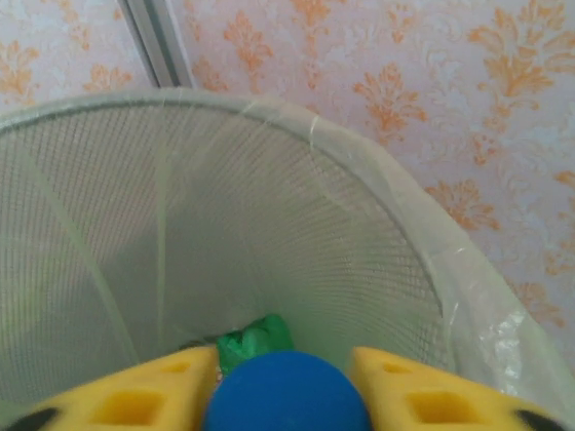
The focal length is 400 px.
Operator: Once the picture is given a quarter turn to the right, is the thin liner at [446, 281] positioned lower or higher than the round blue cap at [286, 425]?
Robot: Lower.
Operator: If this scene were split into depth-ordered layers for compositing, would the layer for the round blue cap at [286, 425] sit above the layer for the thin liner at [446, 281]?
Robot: Yes.
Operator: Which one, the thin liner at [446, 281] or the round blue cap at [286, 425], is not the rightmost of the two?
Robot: The round blue cap.
